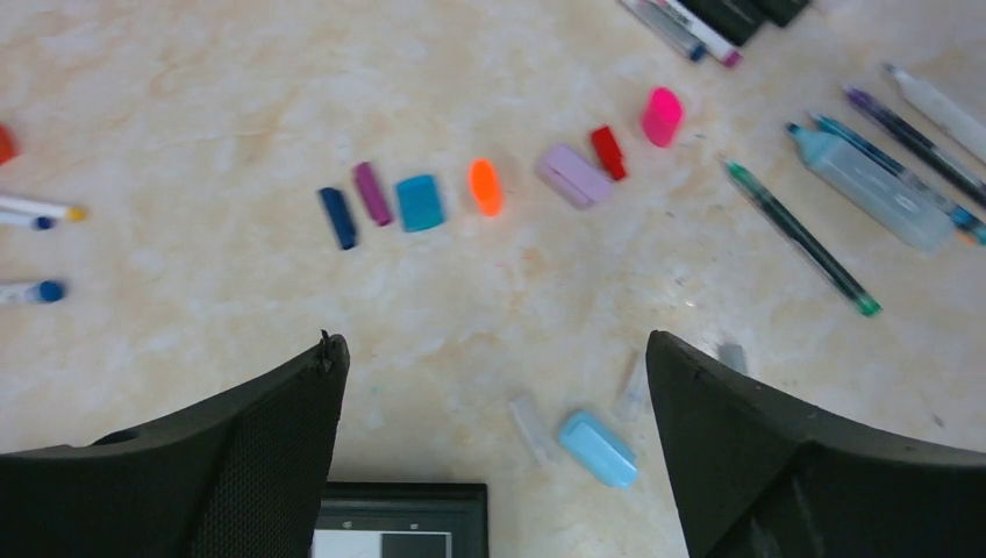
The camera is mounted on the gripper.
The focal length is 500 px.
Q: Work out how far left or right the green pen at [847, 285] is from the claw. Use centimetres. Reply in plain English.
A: 19.5cm right.
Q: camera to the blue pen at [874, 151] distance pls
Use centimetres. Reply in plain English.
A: That's 29.0cm.
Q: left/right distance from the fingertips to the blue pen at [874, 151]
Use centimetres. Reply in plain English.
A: 21.8cm right, approximately.
